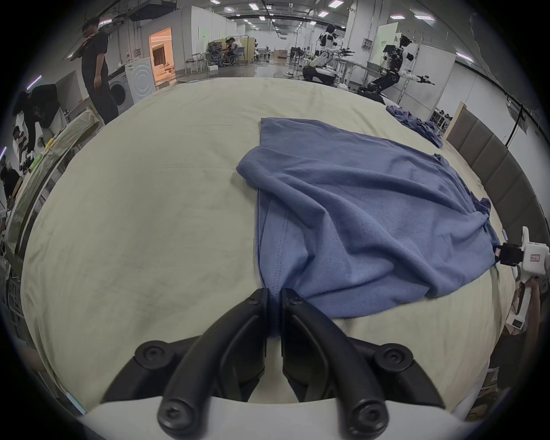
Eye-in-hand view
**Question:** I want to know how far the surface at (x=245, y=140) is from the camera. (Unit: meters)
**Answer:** 0.213 metres

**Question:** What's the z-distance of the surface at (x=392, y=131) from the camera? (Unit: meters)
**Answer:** 0.340 metres

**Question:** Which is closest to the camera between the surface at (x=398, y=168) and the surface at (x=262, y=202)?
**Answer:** the surface at (x=262, y=202)

